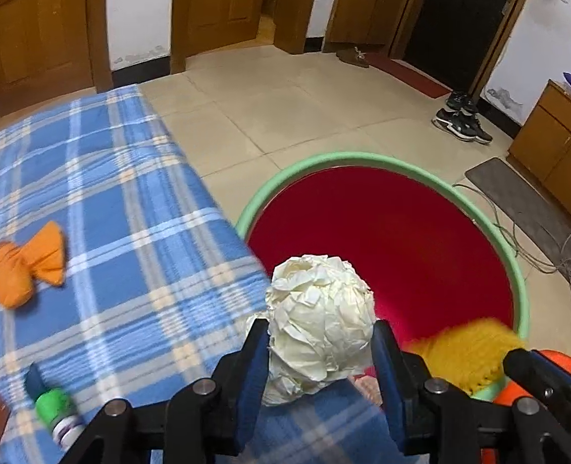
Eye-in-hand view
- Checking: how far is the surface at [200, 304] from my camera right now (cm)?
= 16.5
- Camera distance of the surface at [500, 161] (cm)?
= 142.6
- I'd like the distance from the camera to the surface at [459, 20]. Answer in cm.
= 176.5
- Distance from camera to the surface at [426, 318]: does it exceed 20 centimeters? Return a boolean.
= true
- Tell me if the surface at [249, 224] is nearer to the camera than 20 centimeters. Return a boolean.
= false
